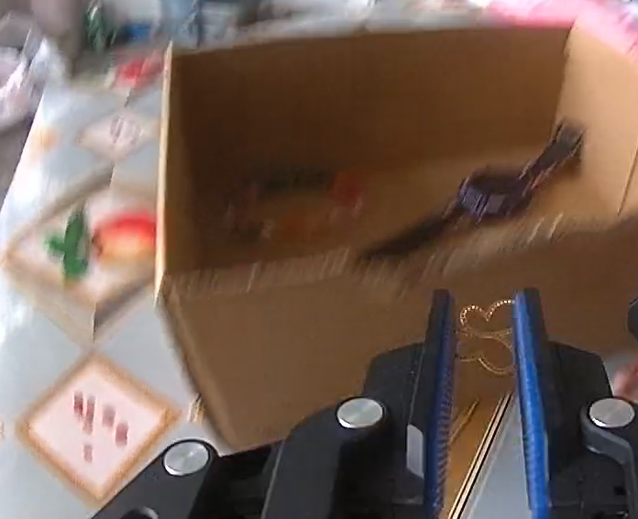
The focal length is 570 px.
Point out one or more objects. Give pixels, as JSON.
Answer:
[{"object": "gold charm", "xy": [485, 338]}]

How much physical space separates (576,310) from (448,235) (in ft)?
0.45

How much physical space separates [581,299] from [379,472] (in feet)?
0.58

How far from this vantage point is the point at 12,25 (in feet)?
5.16

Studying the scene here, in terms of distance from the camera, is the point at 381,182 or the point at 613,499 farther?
the point at 381,182

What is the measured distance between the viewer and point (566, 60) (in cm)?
38.5

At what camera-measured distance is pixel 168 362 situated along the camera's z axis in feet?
0.96

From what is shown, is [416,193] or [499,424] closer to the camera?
[499,424]

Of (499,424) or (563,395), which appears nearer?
(563,395)

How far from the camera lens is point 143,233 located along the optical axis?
373 millimetres

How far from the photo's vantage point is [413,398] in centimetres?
9.3

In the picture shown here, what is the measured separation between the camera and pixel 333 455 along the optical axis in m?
0.08

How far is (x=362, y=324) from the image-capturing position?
195 millimetres

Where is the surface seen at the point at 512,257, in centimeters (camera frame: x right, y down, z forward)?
(6.8, 0.0, 19.0)

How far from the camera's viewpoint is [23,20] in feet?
5.25

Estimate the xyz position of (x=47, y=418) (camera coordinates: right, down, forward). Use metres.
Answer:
(-0.146, 0.085, 0.263)

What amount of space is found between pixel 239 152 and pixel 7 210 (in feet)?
0.66

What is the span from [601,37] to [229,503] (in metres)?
0.39
